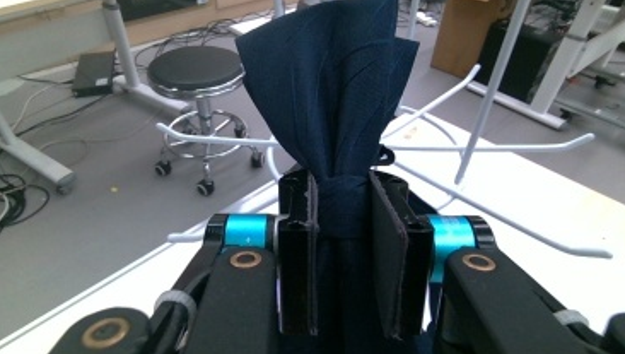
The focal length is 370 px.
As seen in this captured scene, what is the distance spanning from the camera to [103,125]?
1.65m

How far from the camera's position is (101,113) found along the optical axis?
1719 mm

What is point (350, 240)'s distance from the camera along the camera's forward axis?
94mm

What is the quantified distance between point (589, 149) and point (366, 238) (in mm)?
2007

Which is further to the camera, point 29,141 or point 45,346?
point 29,141

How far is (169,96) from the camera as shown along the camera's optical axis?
112.1 centimetres

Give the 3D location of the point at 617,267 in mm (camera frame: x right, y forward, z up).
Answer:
(321, 393, -96)

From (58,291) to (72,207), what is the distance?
1.119 feet

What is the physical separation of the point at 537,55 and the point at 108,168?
1968 mm

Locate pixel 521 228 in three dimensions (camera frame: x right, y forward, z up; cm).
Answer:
(24.0, 42.7, -5.9)

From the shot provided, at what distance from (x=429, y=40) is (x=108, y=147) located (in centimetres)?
214.6

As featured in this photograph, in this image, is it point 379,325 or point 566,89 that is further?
point 566,89

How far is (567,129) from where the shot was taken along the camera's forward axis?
5.886ft

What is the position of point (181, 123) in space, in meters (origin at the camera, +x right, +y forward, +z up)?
(-0.555, 1.567, 0.224)

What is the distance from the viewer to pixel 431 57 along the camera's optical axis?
2430 millimetres

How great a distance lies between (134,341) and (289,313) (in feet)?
0.12

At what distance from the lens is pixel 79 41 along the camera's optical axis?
60.05 inches

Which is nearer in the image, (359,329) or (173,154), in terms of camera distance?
(359,329)

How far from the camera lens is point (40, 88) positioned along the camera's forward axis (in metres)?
1.87

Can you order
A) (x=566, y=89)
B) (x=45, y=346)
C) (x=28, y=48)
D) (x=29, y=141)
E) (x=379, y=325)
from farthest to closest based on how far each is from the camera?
(x=566, y=89) > (x=29, y=141) > (x=28, y=48) > (x=45, y=346) > (x=379, y=325)

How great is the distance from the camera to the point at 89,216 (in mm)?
1257

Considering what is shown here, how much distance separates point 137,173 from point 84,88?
2.379 ft

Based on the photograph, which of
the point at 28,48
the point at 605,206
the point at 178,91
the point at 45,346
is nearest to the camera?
the point at 45,346
